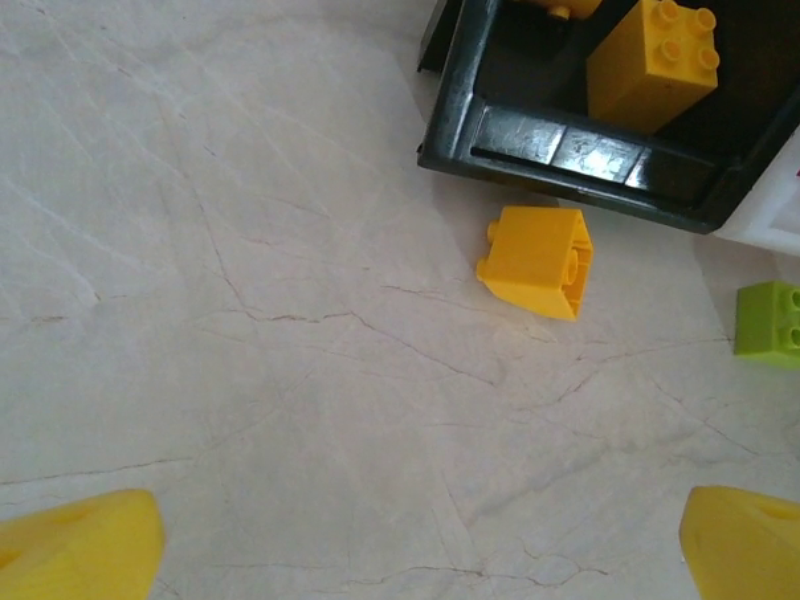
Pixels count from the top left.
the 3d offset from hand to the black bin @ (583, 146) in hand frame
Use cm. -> 5.6 centimetres to the right, 4.8 centimetres up and 11.6 centimetres forward, relative to the hand.
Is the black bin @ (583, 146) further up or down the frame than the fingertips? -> In the frame, the black bin @ (583, 146) appears further up.
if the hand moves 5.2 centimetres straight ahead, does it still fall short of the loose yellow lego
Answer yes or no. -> yes
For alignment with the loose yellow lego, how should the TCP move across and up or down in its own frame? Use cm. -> Approximately 4.2 centimetres to the right and 1.1 centimetres up.
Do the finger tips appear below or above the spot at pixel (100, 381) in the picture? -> In the picture, the finger tips are below the spot at pixel (100, 381).
